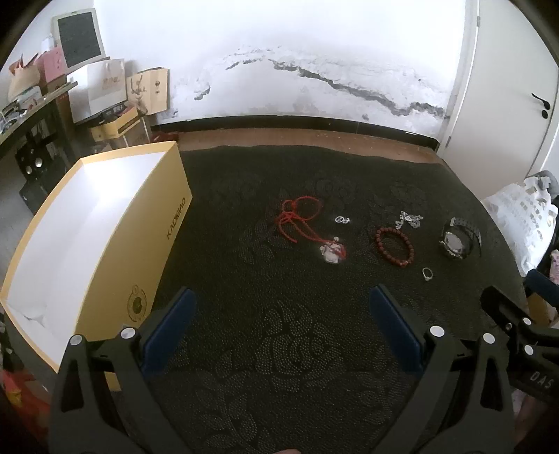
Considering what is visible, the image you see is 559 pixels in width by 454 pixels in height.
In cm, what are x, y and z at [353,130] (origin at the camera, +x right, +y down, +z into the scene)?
(56.9, -74.7, 147.4)

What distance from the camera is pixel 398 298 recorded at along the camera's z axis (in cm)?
22.8

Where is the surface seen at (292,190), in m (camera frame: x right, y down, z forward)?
(0.021, -0.060, 0.353)

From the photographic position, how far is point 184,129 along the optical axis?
145.7cm

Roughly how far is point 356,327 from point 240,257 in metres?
0.163

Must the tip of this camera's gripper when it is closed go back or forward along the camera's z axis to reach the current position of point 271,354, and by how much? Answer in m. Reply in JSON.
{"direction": "forward", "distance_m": 0.059}

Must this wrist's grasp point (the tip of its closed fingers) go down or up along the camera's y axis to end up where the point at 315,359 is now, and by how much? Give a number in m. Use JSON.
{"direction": "down", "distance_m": 0.101}

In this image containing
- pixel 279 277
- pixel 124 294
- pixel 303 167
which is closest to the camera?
pixel 124 294

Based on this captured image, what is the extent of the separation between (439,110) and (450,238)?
5.677 ft

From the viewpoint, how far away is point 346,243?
0.934 ft

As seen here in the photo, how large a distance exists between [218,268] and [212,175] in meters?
0.199

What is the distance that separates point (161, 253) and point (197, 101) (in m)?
1.508

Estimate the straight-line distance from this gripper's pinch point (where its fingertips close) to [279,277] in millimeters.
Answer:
122

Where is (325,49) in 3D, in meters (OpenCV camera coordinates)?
(0.300, -1.163, 1.031)

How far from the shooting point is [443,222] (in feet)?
1.038

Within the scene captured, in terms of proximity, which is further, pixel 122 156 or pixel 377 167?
pixel 377 167

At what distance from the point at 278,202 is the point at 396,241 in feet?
0.631

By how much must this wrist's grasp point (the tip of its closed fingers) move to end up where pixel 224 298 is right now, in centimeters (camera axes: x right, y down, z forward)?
(-6.4, 4.8, 9.8)

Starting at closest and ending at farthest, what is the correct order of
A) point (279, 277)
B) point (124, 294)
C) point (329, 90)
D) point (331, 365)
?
1. point (124, 294)
2. point (331, 365)
3. point (279, 277)
4. point (329, 90)

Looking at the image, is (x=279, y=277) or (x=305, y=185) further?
(x=305, y=185)

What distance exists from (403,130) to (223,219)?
5.726 feet

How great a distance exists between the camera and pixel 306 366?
182 mm

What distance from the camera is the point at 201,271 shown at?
0.250 meters

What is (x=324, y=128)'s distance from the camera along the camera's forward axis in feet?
4.861

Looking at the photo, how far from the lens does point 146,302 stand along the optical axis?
199mm

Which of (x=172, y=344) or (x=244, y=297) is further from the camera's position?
(x=244, y=297)

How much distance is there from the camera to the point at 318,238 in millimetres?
289
